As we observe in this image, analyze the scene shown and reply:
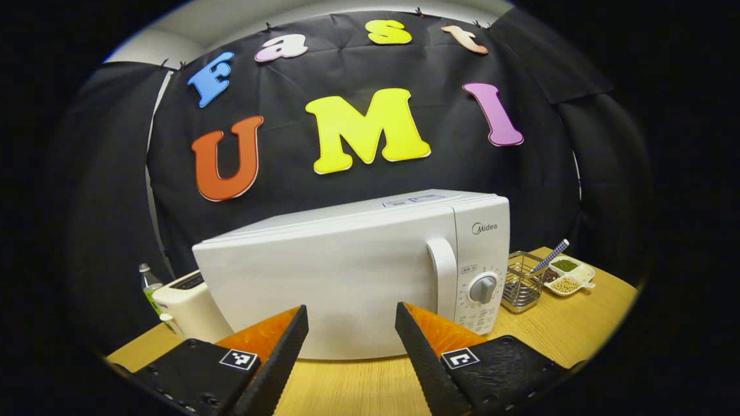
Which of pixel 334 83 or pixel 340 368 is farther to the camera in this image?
pixel 334 83

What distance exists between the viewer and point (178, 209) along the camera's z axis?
1.579 feet

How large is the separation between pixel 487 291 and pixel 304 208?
48.9 centimetres

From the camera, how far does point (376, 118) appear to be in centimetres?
55.9

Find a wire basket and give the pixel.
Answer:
(521, 281)

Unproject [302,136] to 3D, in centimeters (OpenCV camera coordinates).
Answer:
(-19.4, -24.0, 54.6)

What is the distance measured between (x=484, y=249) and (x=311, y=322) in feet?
0.697

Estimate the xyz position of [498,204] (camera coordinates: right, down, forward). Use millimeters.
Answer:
(135, -6, 185)

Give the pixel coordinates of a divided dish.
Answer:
(570, 275)

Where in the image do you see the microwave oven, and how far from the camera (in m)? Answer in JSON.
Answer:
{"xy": [356, 273], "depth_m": 0.187}

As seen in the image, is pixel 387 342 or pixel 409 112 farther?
pixel 409 112

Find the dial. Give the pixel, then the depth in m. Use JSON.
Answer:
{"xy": [483, 288], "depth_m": 0.195}

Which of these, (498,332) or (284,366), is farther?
(498,332)

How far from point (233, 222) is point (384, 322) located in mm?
545

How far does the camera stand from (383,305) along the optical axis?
0.636 ft

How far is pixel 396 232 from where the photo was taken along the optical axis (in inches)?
7.37

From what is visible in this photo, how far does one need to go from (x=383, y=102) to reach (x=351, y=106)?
3.83 inches

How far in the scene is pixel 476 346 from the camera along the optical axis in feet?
0.202

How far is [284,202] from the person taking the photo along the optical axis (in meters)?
0.542

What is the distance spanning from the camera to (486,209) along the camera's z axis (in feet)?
0.605

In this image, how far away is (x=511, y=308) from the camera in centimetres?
26.2

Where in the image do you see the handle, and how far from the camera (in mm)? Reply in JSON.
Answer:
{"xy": [442, 277], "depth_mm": 169}
